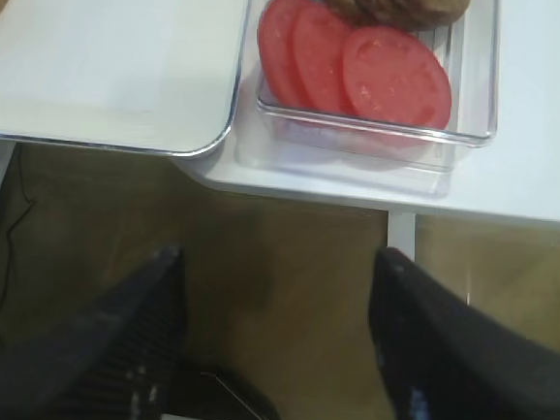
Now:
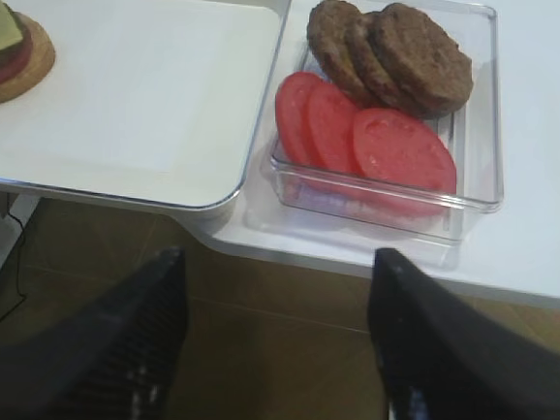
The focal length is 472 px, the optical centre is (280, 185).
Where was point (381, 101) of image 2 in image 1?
[373, 17]
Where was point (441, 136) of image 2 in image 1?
[437, 50]
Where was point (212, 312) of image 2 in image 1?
[216, 207]
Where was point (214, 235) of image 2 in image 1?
[207, 174]
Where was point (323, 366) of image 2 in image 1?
[323, 249]
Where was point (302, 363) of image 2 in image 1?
[304, 248]
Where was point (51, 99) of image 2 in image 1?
[18, 31]
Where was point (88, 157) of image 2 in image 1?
[67, 98]
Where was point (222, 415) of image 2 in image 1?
[233, 297]
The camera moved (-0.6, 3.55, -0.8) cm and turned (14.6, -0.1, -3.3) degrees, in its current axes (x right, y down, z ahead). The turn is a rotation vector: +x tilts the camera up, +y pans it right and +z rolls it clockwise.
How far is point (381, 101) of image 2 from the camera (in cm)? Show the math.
Same point in image 1: (373, 17)
Lens distortion: small
With the camera's turn undone = (373, 17) rotated by (-14.6, 0.1, 3.3) degrees = (375, 149)
Disparity in y = 149 - 101 = 48 px
Pixels from centre = 149 - 185 = -36 px
Depth = (focal length * move down - pixels from centre * move ahead) / disparity = (472 * 3.55 - (-36) * (-0.8)) / 48 = (1675.6 - 28.8) / 48 = 1646.8 / 48 = 34.3 cm
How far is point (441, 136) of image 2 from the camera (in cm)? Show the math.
Same point in image 1: (437, 50)
Lens distortion: small
With the camera's turn undone = (437, 50) rotated by (-14.6, 0.1, 3.3) degrees = (436, 183)
Disparity in y = 183 - 136 = 47 px
Pixels from centre = 183 - 185 = -2 px
Depth = (focal length * move down - pixels from centre * move ahead) / disparity = (472 * 3.55 - (-2) * (-0.8)) / 47 = (1675.6 - 1.6) / 47 = 1674 / 47 = 35.6 cm
